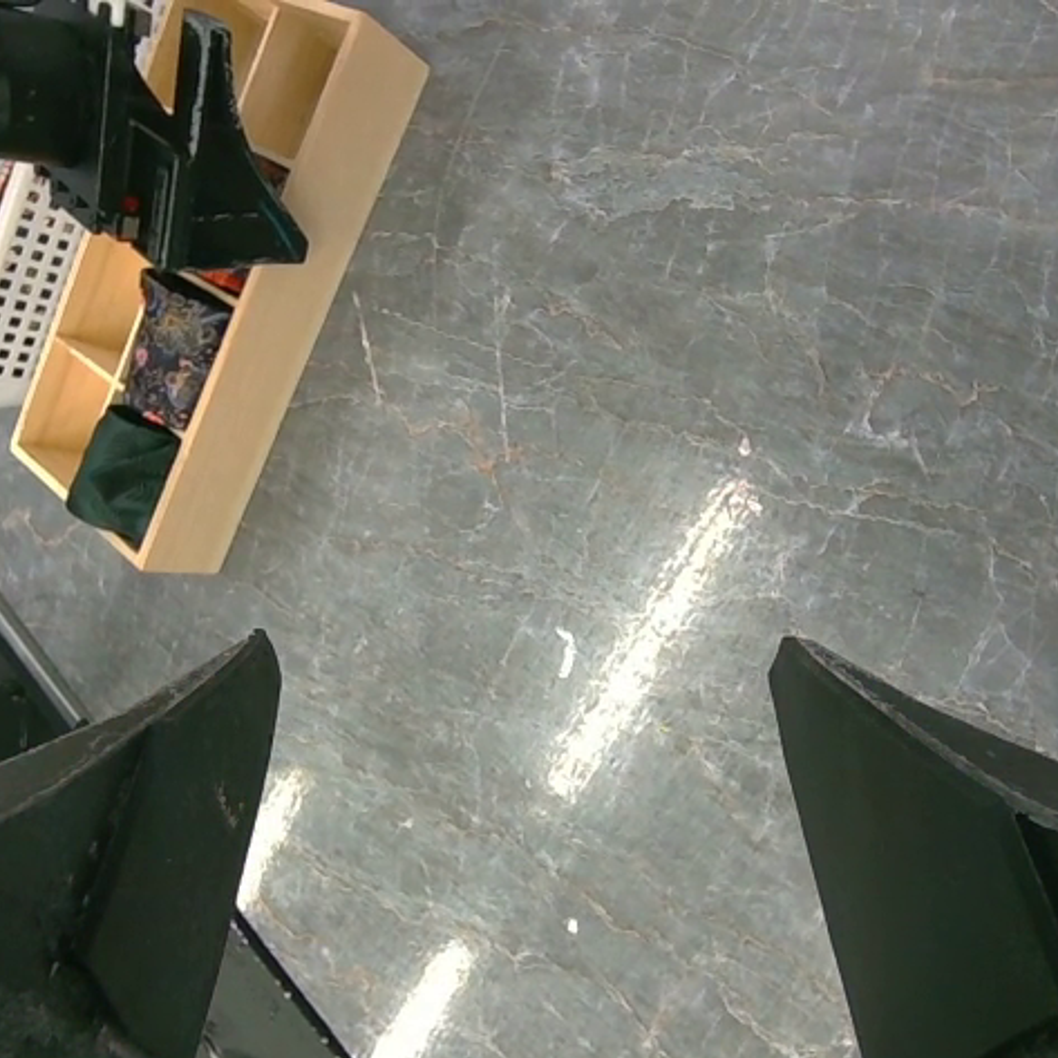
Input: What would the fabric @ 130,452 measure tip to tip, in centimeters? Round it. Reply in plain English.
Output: 6 centimeters end to end.
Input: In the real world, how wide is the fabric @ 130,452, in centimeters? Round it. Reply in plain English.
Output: It measures about 5 centimeters.
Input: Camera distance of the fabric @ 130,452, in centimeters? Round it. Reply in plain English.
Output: Around 47 centimeters.
